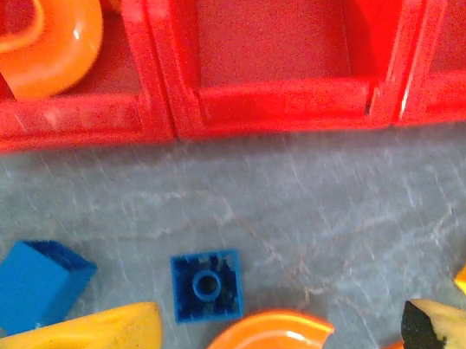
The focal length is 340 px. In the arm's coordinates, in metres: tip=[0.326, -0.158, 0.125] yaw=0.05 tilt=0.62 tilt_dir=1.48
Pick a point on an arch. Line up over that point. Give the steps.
Arch: at (54, 37)
Where the gripper would land: (260, 280)
Offset right in the picture ≈ -0.113 m
Offset up in the picture ≈ 0.135 m
Picture right, in the arm's axes = (cos(yaw), sin(yaw)) = (cos(0.05), sin(0.05)) = (0.999, 0.050)
Picture up, in the arm's axes = (-sin(yaw), cos(yaw)) = (-0.050, 0.999)
Move = offset right · picture right + offset up · picture up = -0.113 · (0.999, 0.050) + 0.135 · (-0.050, 0.999) = (-0.120, 0.129) m
Goal = tip + move = (0.326, -0.158) + (-0.120, 0.129) = (0.206, -0.029) m
Distance to move = √((-0.120)² + 0.129²) = 0.176 m
Already lined up (within 0.02 m)? 0.176 ≥ 0.02, so no
